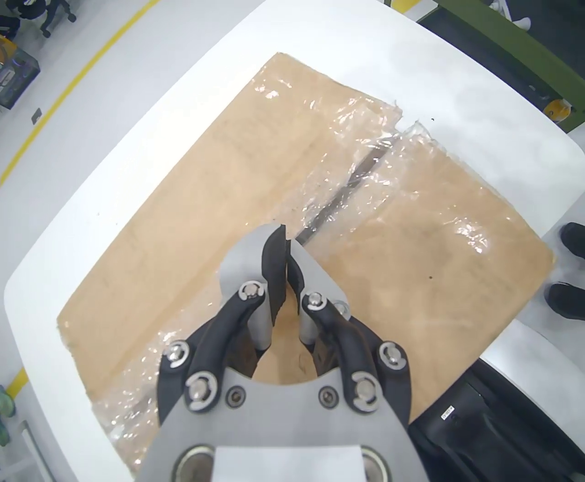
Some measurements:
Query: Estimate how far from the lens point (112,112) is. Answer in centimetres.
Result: I'd estimate 129.5 cm.
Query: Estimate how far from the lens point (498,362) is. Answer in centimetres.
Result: I'd estimate 43.7 cm.
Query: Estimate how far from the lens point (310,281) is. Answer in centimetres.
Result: I'd estimate 10.1 cm.
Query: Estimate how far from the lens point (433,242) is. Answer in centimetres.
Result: I'd estimate 12.6 cm.
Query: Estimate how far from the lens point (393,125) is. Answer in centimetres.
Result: I'd estimate 13.6 cm.
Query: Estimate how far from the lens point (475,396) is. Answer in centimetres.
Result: I'd estimate 51.8 cm.
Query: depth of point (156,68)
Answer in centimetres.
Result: Maybe 125.5 cm.
